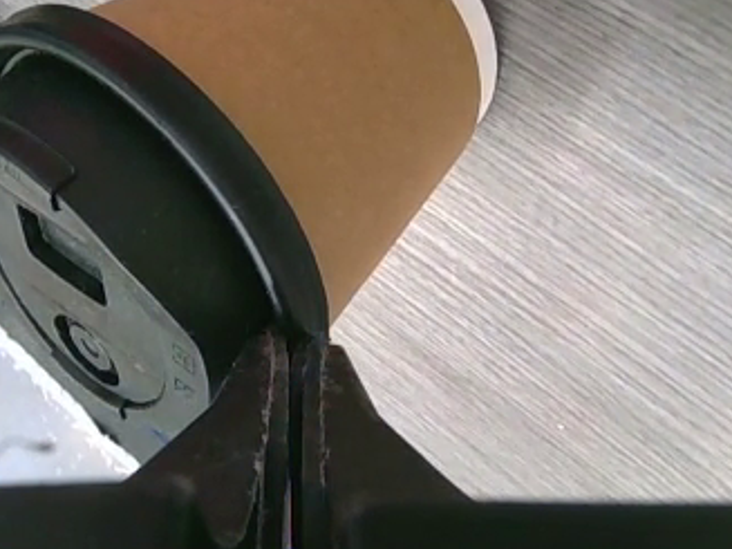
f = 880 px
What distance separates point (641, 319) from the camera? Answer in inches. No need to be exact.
About 9 inches
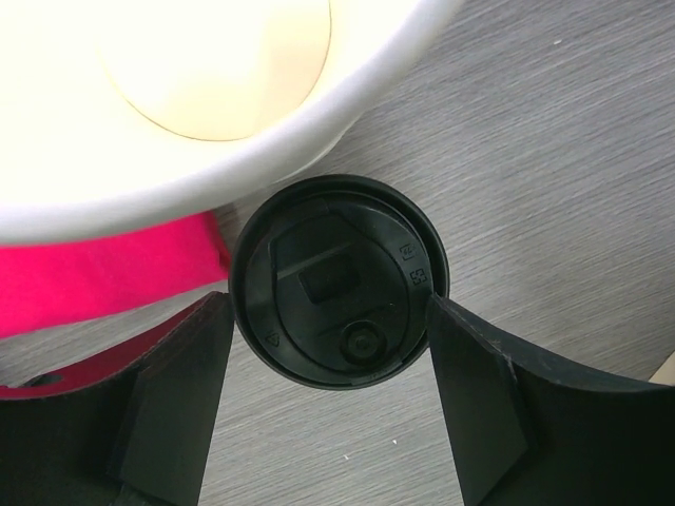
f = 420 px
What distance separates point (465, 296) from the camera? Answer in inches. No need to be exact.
About 10 inches
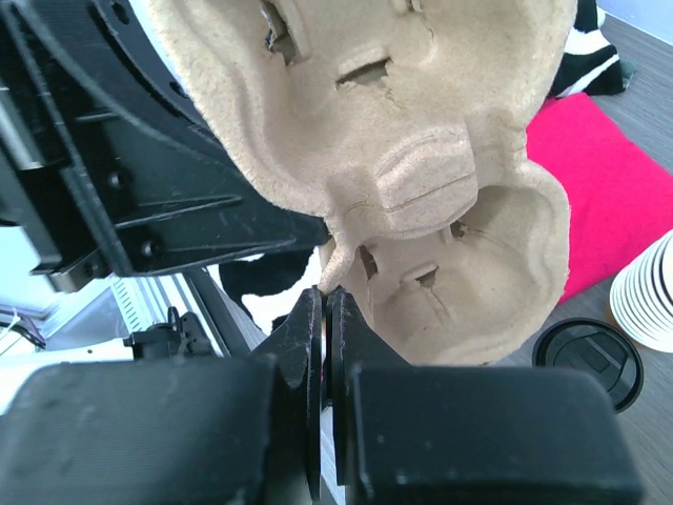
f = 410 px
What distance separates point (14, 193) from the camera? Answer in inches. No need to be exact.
About 5 inches
